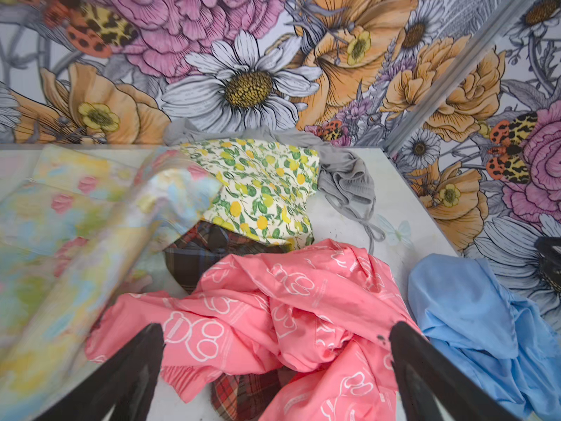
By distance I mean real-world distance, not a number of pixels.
1. Please give distance of the spot at pixel 9,379 from the spot at pixel 78,286.
Approximately 85 mm
2. Which is closer: the spot at pixel 9,379, the spot at pixel 524,75?
The spot at pixel 9,379
3. I need to know if the spot at pixel 78,286 is closer than 100 mm to the camera.
No
4. Work out how far the spot at pixel 230,311 is from the camera's viewpoint.
Approximately 270 mm
5. How far away does the spot at pixel 497,196 sit from the point where this was shot?
Approximately 619 mm
